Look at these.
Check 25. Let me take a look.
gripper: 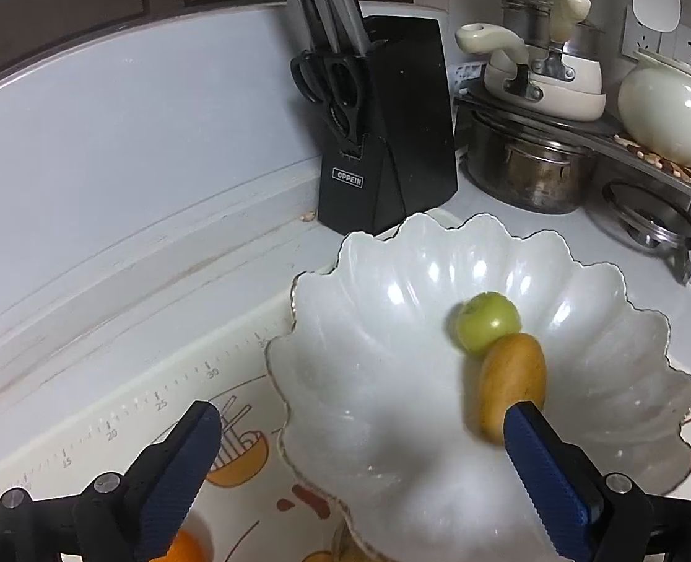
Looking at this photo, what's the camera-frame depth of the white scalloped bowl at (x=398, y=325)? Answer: ~29.6 centimeters
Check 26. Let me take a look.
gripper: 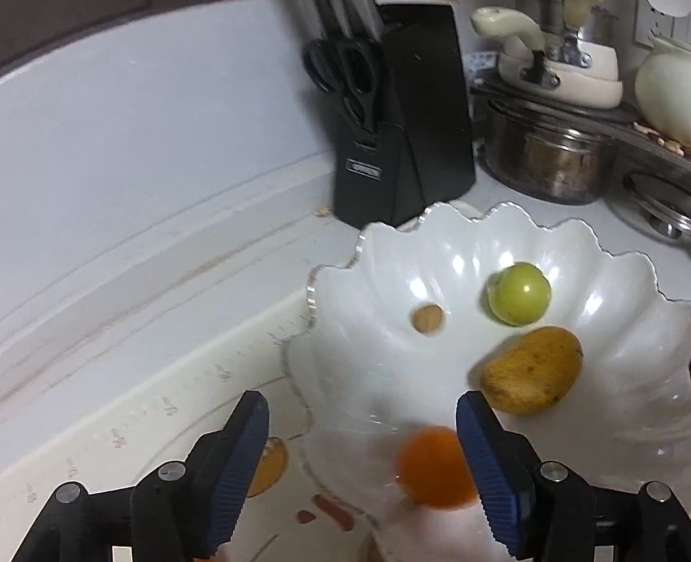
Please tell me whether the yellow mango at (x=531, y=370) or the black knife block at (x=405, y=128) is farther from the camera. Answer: the black knife block
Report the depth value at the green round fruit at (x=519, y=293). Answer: ~24.8 centimeters
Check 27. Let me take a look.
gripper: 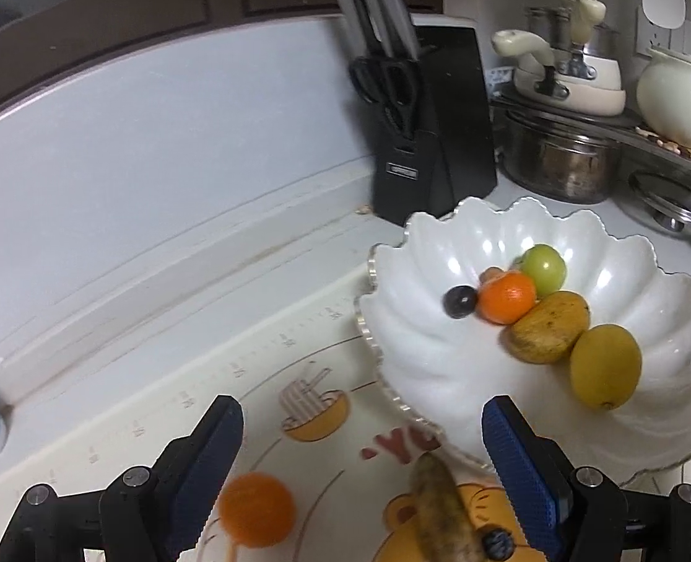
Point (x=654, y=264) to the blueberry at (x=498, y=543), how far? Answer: ~27.2 centimeters
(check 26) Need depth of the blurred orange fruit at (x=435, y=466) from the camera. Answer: ~16.2 centimeters
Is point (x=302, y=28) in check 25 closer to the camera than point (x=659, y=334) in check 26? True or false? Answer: false
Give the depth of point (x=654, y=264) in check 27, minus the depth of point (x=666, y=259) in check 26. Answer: -8.7 centimeters
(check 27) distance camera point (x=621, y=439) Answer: ~19.2 centimeters
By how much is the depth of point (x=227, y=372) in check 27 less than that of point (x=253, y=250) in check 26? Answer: 9.1 centimeters
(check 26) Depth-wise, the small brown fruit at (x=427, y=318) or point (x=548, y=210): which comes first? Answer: the small brown fruit at (x=427, y=318)
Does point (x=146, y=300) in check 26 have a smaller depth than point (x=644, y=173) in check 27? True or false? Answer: true
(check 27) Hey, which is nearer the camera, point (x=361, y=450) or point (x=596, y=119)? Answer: point (x=361, y=450)
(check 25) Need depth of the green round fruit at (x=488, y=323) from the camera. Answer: ~25.9 centimeters
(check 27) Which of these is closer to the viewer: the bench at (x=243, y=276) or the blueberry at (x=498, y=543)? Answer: the blueberry
